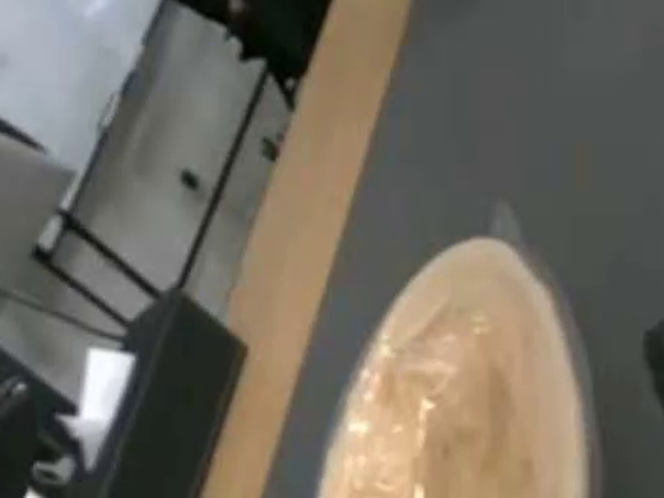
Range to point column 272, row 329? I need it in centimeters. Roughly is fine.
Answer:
~72 centimeters.
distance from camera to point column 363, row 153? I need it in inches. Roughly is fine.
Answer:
~29 inches.
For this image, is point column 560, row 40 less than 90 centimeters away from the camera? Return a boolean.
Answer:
True
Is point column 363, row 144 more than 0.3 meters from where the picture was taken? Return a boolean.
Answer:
True
